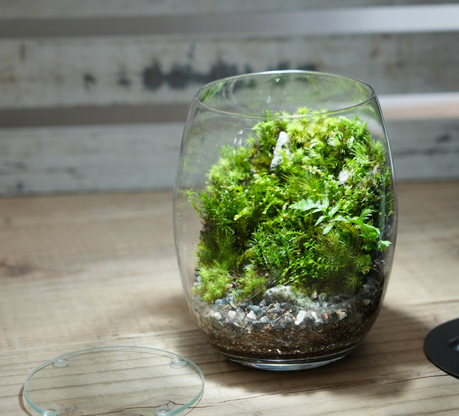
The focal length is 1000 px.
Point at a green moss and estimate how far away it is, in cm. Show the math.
Pixel: (294, 209)
Edge pixels: (198, 268), (386, 153)
Span in the image = √((386 - 198)² + (268 - 153)²) = 220 px
Real span ≈ 11.1 cm
Distance from the camera = focal length × real span / span in the image = 1000 × 11.1 / 220 = 50.5 cm
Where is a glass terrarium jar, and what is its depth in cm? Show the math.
Pixel: (285, 215)
Edge pixels: (283, 369), (285, 71)
Span in the image = √((285 - 283)² + (369 - 71)²) = 298 px
Real span ≈ 15.2 cm
Distance from the camera = focal length × real span / span in the image = 1000 × 15.2 / 298 = 51.0 cm
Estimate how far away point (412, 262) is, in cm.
67.7
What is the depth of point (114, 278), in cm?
66.2
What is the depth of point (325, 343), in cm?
51.1
